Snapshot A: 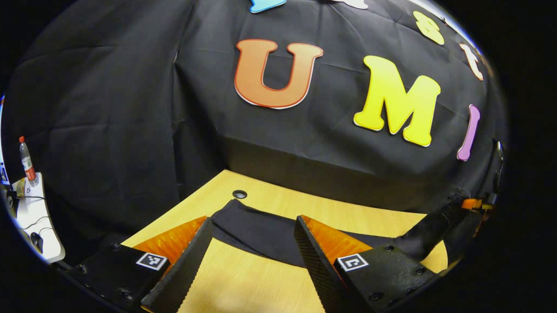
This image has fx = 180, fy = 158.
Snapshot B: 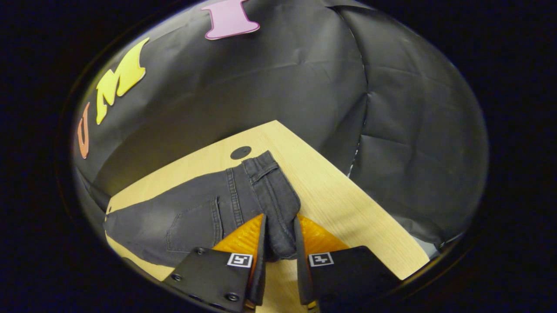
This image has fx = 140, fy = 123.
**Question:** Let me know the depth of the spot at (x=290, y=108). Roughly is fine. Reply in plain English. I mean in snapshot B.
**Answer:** It's roughly 444 millimetres from the lens.

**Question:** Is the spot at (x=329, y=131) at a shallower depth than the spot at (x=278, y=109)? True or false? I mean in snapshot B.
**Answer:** False

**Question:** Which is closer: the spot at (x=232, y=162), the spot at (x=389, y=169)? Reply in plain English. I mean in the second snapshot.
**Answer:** The spot at (x=232, y=162).

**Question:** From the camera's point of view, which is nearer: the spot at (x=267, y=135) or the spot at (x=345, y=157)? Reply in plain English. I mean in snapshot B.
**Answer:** Looks like the spot at (x=267, y=135).

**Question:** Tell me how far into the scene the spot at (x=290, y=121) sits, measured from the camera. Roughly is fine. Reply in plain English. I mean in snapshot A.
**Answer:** It's 589 millimetres away.

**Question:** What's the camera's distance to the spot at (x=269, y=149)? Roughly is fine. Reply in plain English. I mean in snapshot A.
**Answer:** The depth is 629 millimetres.

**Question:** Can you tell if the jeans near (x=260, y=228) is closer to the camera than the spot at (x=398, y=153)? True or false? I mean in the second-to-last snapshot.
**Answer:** True

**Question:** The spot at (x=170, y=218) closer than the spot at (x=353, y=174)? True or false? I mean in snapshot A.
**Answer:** True

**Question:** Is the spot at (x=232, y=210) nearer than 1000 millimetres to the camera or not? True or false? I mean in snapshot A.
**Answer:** True

